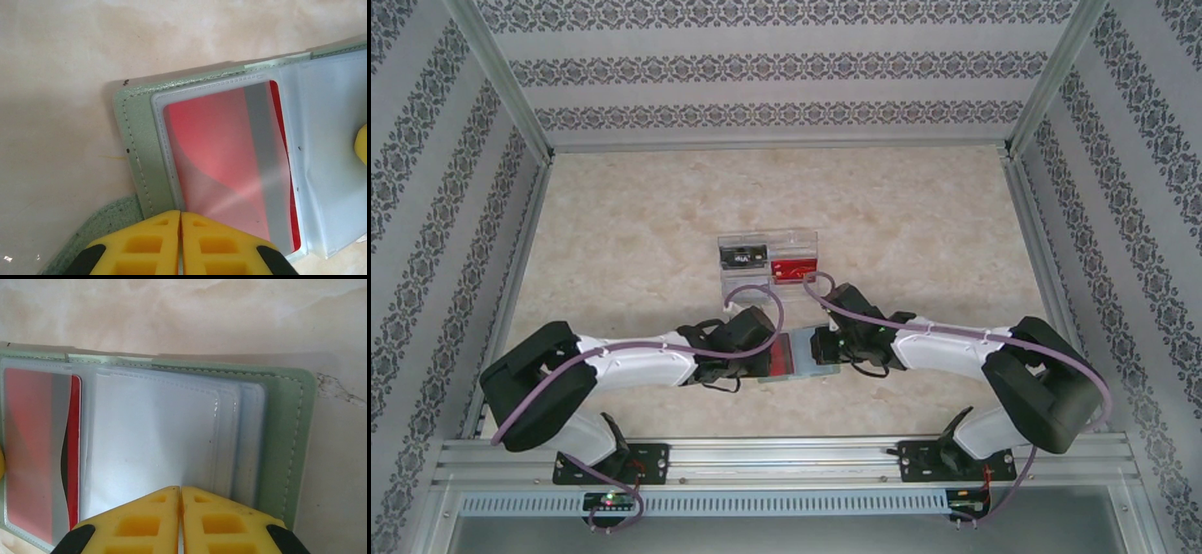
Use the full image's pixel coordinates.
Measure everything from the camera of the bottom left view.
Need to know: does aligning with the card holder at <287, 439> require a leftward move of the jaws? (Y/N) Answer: N
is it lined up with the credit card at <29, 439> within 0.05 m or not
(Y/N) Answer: N
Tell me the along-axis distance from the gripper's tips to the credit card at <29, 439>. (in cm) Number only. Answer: 3.9
